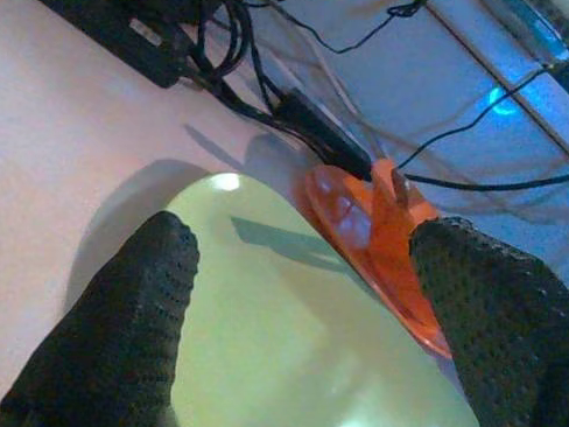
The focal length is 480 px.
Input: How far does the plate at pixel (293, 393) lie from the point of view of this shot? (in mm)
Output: about 212 millimeters
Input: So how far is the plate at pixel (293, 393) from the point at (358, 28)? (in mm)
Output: about 459 millimeters
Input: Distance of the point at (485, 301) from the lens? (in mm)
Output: about 77 millimeters
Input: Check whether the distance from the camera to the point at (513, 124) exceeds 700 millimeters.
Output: no
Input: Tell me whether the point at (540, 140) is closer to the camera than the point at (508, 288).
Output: no
